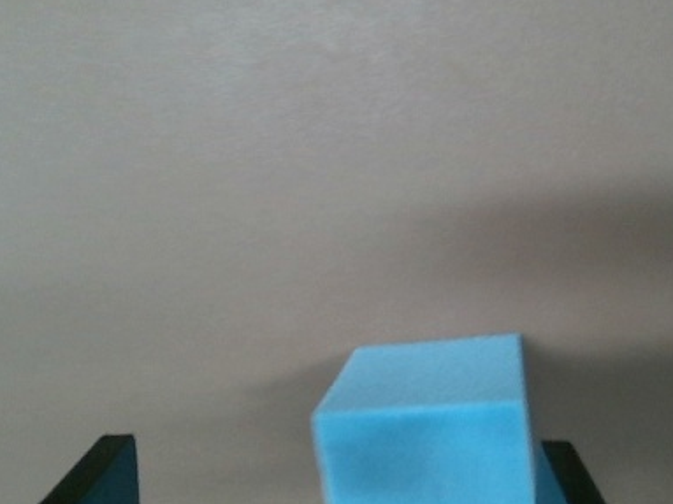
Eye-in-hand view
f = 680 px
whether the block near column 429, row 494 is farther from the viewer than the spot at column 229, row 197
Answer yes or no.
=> No
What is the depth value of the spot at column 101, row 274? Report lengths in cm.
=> 26.2 cm
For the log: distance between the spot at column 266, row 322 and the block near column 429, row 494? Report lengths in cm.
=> 9.5 cm
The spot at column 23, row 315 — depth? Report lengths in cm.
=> 27.2 cm
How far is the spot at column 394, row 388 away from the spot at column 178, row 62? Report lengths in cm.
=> 13.5 cm
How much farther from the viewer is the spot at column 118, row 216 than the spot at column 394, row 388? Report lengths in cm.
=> 5.7 cm
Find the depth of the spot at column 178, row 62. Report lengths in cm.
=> 24.0 cm
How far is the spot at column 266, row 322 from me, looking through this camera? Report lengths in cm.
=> 25.5 cm
